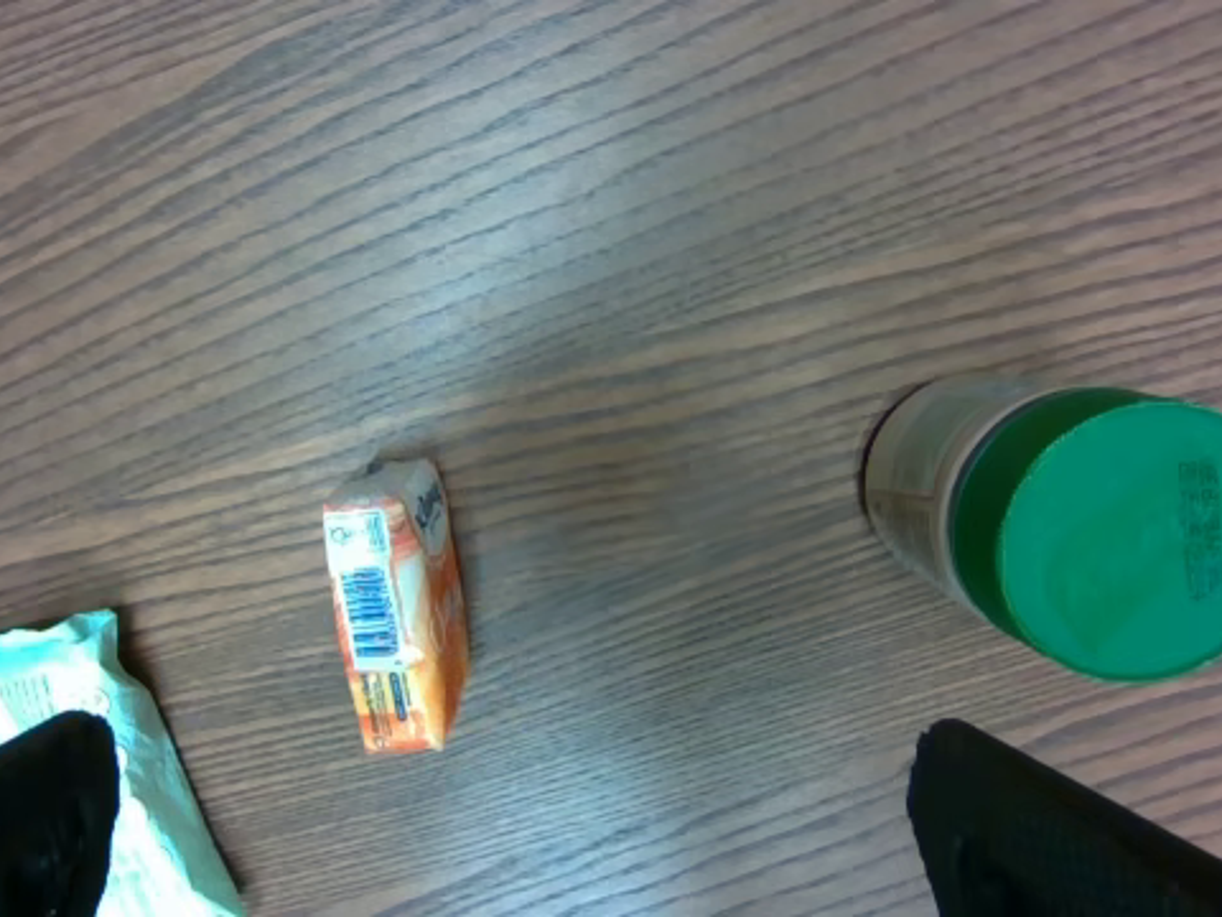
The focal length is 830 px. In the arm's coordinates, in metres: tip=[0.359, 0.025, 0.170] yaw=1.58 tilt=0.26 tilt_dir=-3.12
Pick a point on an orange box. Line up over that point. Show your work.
Orange box: at (388, 538)
Where the gripper would land: (526, 471)
Gap right in the picture ≈ -0.036 m
Gap up in the picture ≈ -0.009 m
Picture right, in the arm's axes = (cos(yaw), sin(yaw)) = (cos(1.58), sin(1.58)) = (-0.009, 1.000)
Picture up, in the arm's axes = (-sin(yaw), cos(yaw)) = (-1.000, -0.009)
Move = gap right * picture right + gap up * picture up = -0.036 * (-0.009, 1.000) + (-0.009) * (-1.000, -0.009) = (0.009, -0.036) m
Target = tip + move = (0.359, 0.025) + (0.009, -0.036) = (0.368, -0.011) m
Length of the move = sqrt(0.009^2 + (-0.036)^2) = 0.037 m
Lined up before the move (within 0.02 m)? 0.037 >= 0.02, so no
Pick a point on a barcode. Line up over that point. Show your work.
Barcode: at (370, 615)
Where the gripper would land: (526, 471)
Gap right in the picture ≈ -0.041 m
Gap up in the picture ≈ -0.030 m
Picture right, in the arm's axes = (cos(yaw), sin(yaw)) = (cos(1.58), sin(1.58)) = (-0.009, 1.000)
Picture up, in the arm's axes = (-sin(yaw), cos(yaw)) = (-1.000, -0.009)
Move = gap right * picture right + gap up * picture up = -0.041 * (-0.009, 1.000) + (-0.030) * (-1.000, -0.009) = (0.030, -0.041) m
Target = tip + move = (0.359, 0.025) + (0.030, -0.041) = (0.389, -0.016) m
Length of the move = sqrt(0.030^2 + (-0.041)^2) = 0.051 m
Lined up before the move (within 0.02 m)? 0.051 >= 0.02, so no
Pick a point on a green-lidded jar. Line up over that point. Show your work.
Green-lidded jar: at (1090, 505)
Where the gripper would land: (526, 471)
Gap right in the picture ≈ 0.126 m
Gap up in the picture ≈ 0.010 m (measured in the arm's xy plane; from this camera angle, the point appears below the landing spot)
Picture right, in the arm's axes = (cos(yaw), sin(yaw)) = (cos(1.58), sin(1.58)) = (-0.009, 1.000)
Picture up, in the arm's axes = (-sin(yaw), cos(yaw)) = (-1.000, -0.009)
Move = gap right * picture right + gap up * picture up = 0.126 * (-0.009, 1.000) + 0.010 * (-1.000, -0.009) = (-0.011, 0.126) m
Target = tip + move = (0.359, 0.025) + (-0.011, 0.126) = (0.348, 0.151) m
Length of the move = sqrt((-0.011)^2 + 0.126^2) = 0.126 m
Lined up before the move (within 0.02 m)? 0.126 >= 0.02, so no
